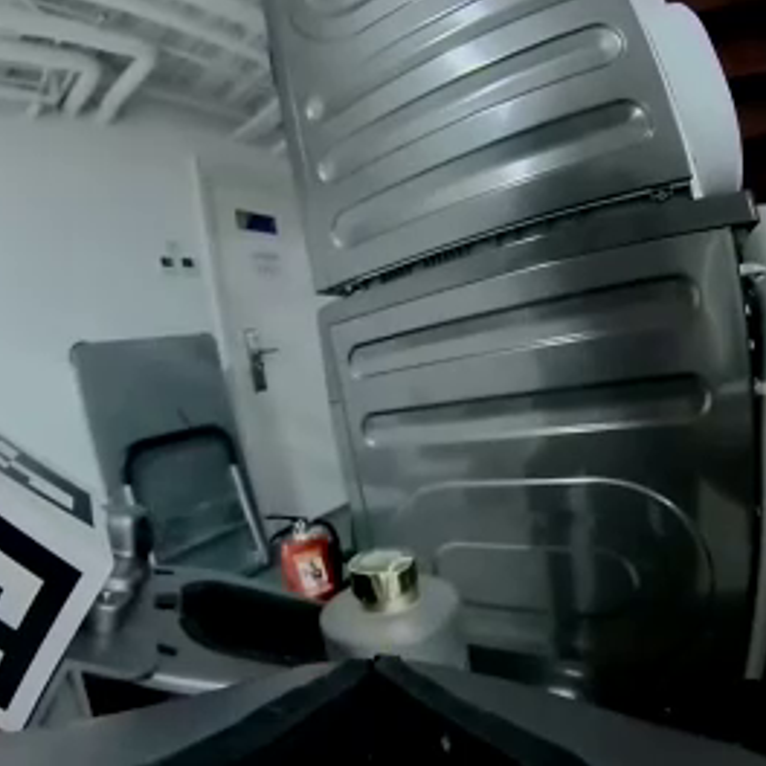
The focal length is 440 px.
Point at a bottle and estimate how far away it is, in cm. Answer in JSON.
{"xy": [404, 616], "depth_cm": 18.3}
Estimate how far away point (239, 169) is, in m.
2.169
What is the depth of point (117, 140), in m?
1.627
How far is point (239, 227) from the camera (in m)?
2.171
